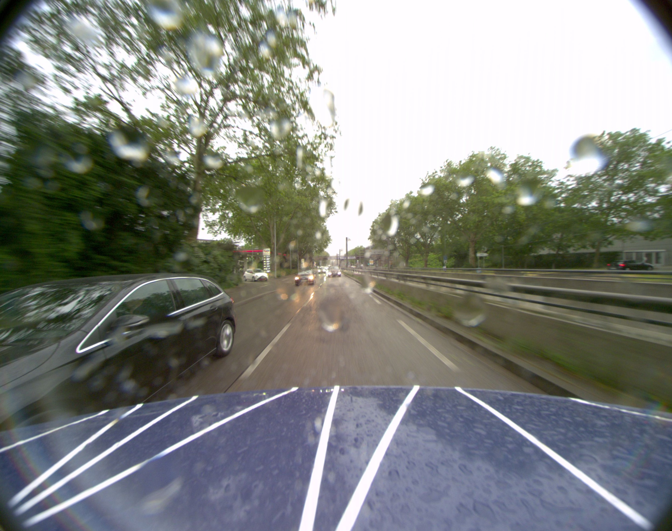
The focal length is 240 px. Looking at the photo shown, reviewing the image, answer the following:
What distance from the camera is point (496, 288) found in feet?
50.3

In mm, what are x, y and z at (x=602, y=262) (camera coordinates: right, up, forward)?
(38704, 800, 34422)

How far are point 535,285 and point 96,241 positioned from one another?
20192 mm

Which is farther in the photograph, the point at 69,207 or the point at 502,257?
the point at 502,257

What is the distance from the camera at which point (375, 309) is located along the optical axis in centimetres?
901

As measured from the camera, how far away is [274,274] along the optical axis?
35.1 metres

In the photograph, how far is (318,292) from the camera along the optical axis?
1532cm

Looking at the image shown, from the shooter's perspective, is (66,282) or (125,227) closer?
(66,282)

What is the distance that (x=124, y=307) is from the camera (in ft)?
9.59

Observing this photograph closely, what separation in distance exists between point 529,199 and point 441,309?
3548 cm

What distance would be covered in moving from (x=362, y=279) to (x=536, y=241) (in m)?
38.7

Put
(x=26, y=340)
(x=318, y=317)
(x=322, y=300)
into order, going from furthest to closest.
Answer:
1. (x=322, y=300)
2. (x=318, y=317)
3. (x=26, y=340)

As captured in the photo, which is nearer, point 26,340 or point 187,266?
point 26,340

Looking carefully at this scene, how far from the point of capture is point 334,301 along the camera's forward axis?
36.6ft

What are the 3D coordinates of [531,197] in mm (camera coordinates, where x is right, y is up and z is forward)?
(25789, 9387, 31275)

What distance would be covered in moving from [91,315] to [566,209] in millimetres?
47330

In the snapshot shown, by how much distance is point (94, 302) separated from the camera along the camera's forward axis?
98.2 inches

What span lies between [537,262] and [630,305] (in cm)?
5023

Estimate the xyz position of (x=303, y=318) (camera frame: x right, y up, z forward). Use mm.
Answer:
(-1091, -1647, 7713)

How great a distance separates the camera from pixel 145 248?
1138 centimetres

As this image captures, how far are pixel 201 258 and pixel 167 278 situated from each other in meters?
2.70

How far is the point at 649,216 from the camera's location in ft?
95.2

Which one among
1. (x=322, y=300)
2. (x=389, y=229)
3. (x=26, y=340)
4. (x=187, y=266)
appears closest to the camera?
(x=26, y=340)
